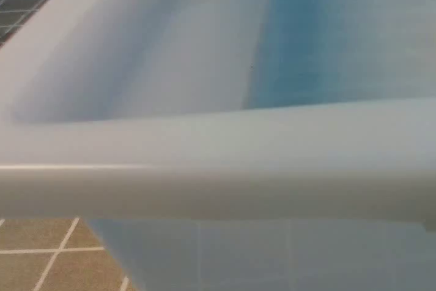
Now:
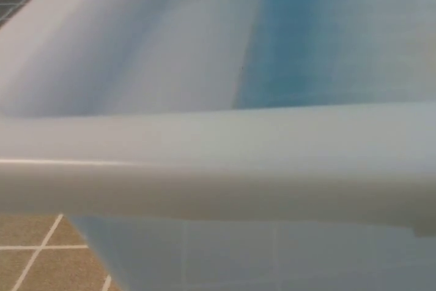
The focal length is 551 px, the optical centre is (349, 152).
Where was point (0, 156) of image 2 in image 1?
[15, 162]
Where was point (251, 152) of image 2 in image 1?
[259, 152]
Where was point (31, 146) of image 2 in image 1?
[45, 152]
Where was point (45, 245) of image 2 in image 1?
[63, 248]
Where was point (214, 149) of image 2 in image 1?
[223, 150]
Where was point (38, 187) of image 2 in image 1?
[53, 191]
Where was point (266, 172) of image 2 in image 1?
[274, 171]
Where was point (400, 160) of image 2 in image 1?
[407, 156]
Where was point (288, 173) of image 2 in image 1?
[297, 172]
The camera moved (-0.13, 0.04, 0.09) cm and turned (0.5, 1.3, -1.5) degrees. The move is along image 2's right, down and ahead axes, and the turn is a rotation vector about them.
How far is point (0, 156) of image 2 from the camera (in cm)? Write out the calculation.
Same point in image 1: (15, 162)
Lens distortion: small
With the camera's turn undone = (15, 162) rotated by (-0.5, -1.3, 1.5) degrees = (-3, 158)
Disparity in x = -3 − 0 = -3 px, too small to triangulate
Depth by eye ≈ 13.5 cm
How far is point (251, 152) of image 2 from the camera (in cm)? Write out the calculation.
Same point in image 1: (259, 152)
Lens distortion: small
With the camera's turn undone = (259, 152) rotated by (-0.5, -1.3, 1.5) degrees = (246, 154)
Disparity in x = 246 − 251 = -5 px, too small to triangulate
Depth by eye ≈ 13.0 cm
